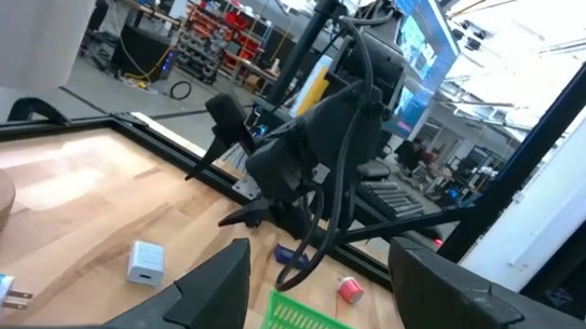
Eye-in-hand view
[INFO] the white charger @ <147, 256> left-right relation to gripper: left
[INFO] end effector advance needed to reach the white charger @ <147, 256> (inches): 10
